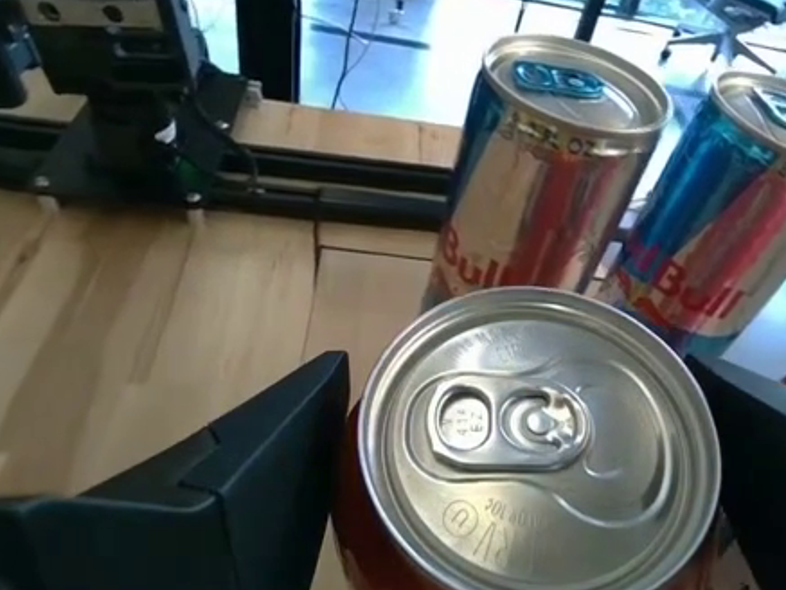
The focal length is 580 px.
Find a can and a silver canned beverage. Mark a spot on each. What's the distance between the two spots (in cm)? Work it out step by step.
Can: at (777, 151), depth: about 15.3 cm
Silver canned beverage: at (538, 430), depth: about 8.5 cm
Offset in the image plane: about 9.0 cm
Depth offset = 15.3 - 8.5 = 6.8 cm
Total distance = sqrt(offset in the image plane^2 + depth offset^2) = sqrt(9.0^2 + 6.8^2) = 11.3 cm
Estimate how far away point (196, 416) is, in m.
0.358
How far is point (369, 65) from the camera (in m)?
2.404
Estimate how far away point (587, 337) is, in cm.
9.6
